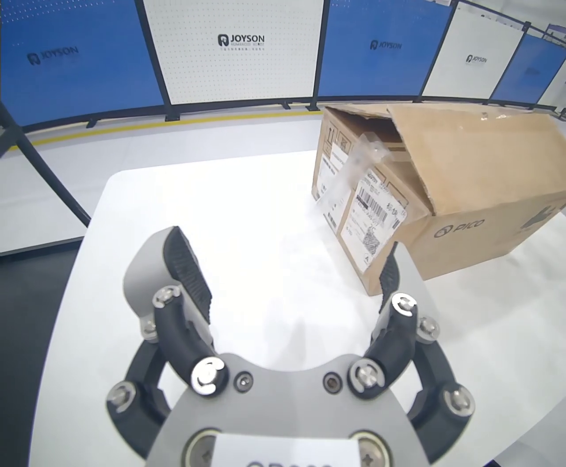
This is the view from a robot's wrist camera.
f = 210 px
Query: Let me know the depth of the printed logo at pixel column 459, row 227.
Result: 0.203 metres.
Query: Which one is more distant from the lens: the spot at pixel column 167, row 144 or the spot at pixel column 396, row 251?
Result: The spot at pixel column 167, row 144.
Query: How much distance separates the camera from the spot at pixel column 93, row 95?
Result: 1.749 metres.
